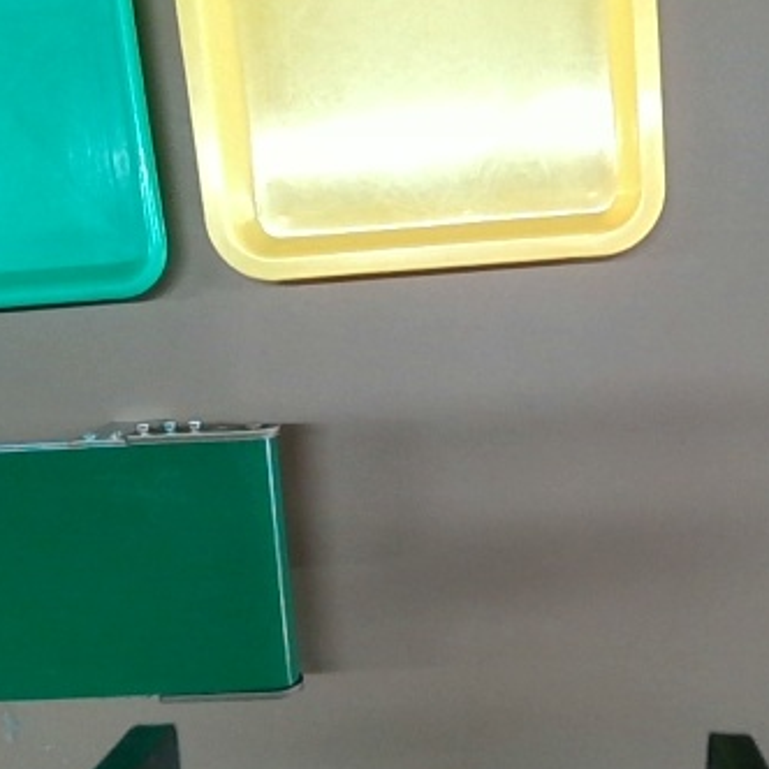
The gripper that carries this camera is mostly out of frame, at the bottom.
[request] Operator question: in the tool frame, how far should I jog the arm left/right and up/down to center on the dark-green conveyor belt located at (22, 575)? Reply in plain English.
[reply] The gripper should go 10.4 inches to the left and 2.5 inches down.
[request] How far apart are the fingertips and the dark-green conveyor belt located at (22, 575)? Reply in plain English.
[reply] About 17.1 inches.
